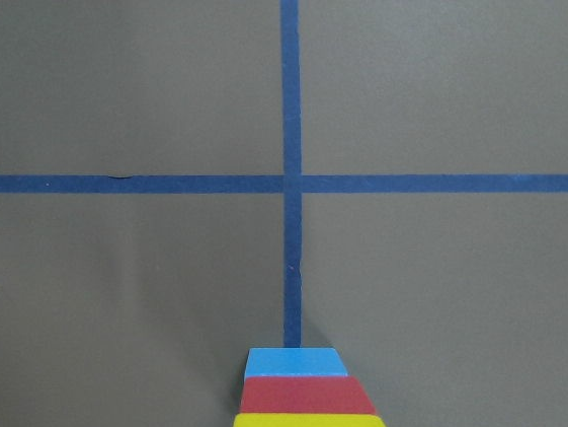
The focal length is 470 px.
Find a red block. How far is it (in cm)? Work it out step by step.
Location: (265, 395)
Edges: (243, 393), (367, 395)
Size in pixels = sqrt((367 - 243)**2 + (395 - 393)**2) = 124 px
True size ~ 4.9 cm
Depth = focal length * true size / size in pixels = 470 * 4.9 / 124 = 18.6 cm
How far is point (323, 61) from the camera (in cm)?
25.9
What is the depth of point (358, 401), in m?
0.180
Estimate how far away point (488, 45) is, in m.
0.258
